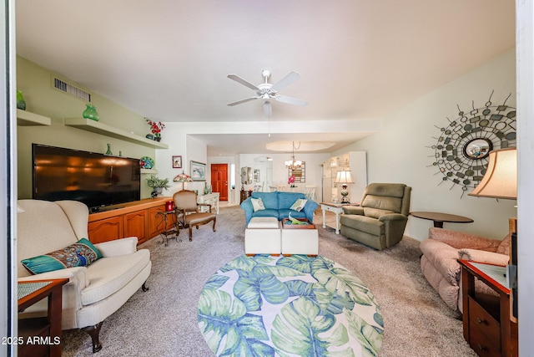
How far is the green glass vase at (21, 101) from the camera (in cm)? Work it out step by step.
Edges: (20, 90), (21, 109)
Real size ~ 19.4 cm
Size in pixels = sqrt((21 - 20)**2 + (109 - 90)**2) = 19 px
Focal length ~ 180 px
Distance = focal length * real size / size in pixels = 180 * 19.4 / 19 = 183.8 cm
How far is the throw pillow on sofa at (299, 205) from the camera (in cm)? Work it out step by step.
Edges: (305, 198), (294, 210)
Real size ~ 34.1 cm
Size in pixels = sqrt((305 - 294)**2 + (210 - 198)**2) = 16 px
Distance = focal length * real size / size in pixels = 180 * 34.1 / 16 = 383.6 cm
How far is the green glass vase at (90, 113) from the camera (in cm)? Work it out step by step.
Edges: (90, 104), (90, 119)
Real size ~ 21.9 cm
Size in pixels = 119 - 104 = 15 px
Distance = focal length * real size / size in pixels = 180 * 21.9 / 15 = 262.8 cm
